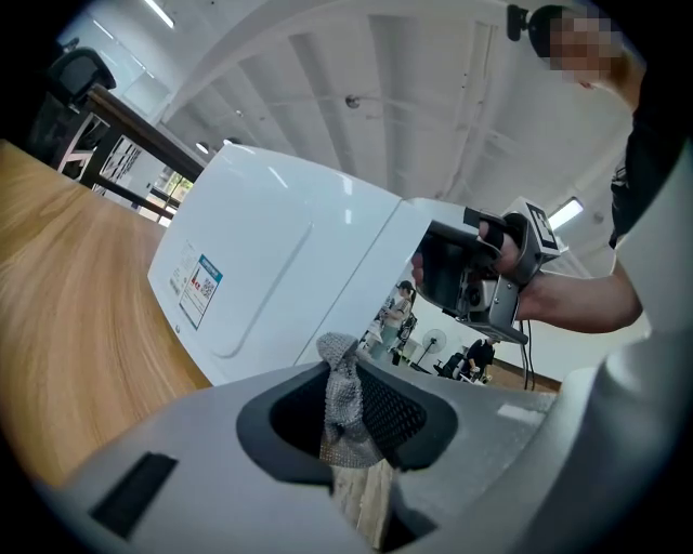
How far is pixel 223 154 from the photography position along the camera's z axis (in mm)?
173

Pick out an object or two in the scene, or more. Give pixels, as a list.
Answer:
- small grey mesh cloth (344, 404)

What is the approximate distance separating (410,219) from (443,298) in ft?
0.369

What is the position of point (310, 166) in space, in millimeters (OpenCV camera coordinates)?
(-36, -112, 144)

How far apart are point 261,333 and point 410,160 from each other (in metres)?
3.811

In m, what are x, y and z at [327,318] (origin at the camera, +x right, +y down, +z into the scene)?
(-0.013, 0.030, 0.117)

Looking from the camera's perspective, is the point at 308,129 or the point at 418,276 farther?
the point at 308,129

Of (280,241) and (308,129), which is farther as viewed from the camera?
(308,129)

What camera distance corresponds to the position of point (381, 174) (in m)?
3.722

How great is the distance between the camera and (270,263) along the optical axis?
0.428 feet

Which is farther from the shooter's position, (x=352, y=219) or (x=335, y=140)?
(x=335, y=140)

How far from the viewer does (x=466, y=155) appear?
174.3 cm

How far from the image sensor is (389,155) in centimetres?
286.7

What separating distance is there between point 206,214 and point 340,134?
4.409m

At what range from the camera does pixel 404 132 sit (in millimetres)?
2227

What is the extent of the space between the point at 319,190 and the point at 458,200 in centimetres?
378.3

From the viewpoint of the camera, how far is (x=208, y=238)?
0.479 feet

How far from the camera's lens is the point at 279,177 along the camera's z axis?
5.75 inches
